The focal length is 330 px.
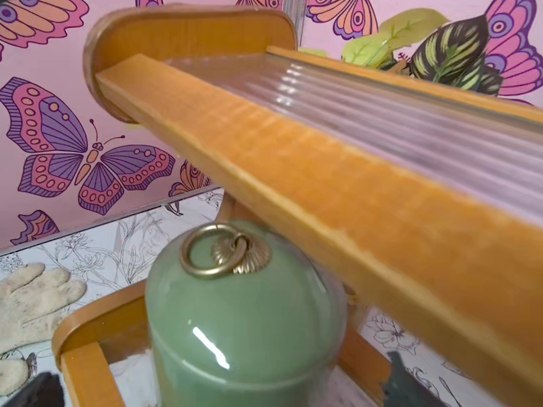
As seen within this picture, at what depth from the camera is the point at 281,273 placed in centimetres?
12.1

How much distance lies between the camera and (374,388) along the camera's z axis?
184mm

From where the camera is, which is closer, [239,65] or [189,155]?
[189,155]

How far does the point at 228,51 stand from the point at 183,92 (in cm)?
7.0

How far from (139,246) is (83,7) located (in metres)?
0.322

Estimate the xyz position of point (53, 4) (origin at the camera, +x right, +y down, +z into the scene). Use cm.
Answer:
(-29.0, -24.7, 40.1)

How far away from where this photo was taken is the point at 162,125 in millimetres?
86

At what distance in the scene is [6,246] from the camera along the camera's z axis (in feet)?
1.599

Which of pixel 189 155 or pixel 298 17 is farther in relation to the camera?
pixel 298 17

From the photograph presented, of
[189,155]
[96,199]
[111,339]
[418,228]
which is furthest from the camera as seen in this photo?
[96,199]

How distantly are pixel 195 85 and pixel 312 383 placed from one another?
9.6 cm

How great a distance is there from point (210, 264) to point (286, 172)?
63 millimetres

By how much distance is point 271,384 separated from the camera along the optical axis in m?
0.104

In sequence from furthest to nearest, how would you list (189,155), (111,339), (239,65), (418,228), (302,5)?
1. (302,5)
2. (111,339)
3. (239,65)
4. (189,155)
5. (418,228)

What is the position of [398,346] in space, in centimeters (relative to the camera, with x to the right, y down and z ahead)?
(13.7, 14.9, 40.0)

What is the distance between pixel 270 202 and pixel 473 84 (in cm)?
35.2

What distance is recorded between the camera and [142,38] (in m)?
0.125

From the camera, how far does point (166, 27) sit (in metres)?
0.130

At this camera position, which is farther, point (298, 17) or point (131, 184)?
point (298, 17)

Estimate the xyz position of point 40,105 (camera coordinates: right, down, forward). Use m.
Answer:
(-0.336, -0.134, 0.438)

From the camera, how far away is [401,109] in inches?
4.79

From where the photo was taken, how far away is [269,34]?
167 millimetres

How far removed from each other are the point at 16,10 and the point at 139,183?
0.306m
